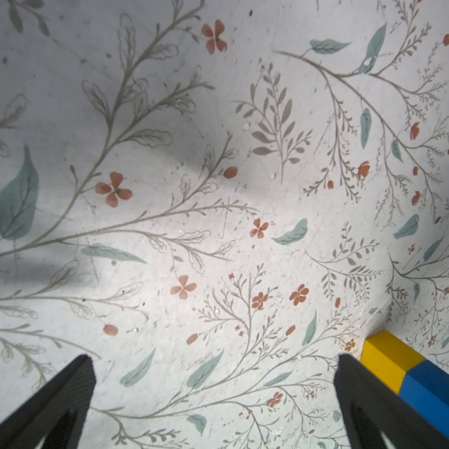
- Up or down, in the image from the gripper's camera, to point the fingers at the blue block @ (433, 391)?
A) up
B) down
- B
- Is it a move to the right to line the TCP up with the blue block @ (433, 391)?
A) Yes
B) No
- A
- How far ahead of your fingertips is the blue block @ (433, 391), counting only the way the gripper faces?
A) 2.3 in
B) 3.6 in
- A
